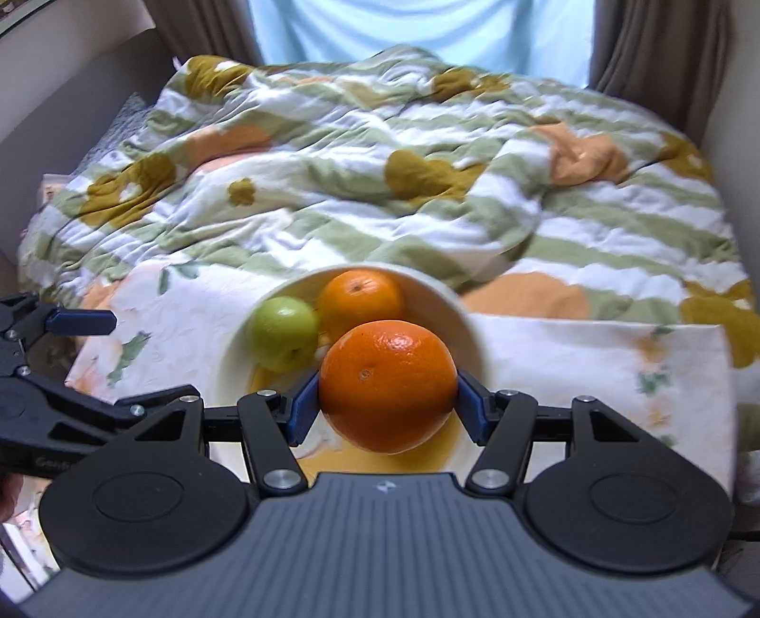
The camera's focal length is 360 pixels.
Input: Which is nearer in depth, the green apple or the orange near <389, 376>?
Output: the orange
Input: Tell me if the orange near <389, 376> is wider than 1 inch. Yes or no?
Output: yes
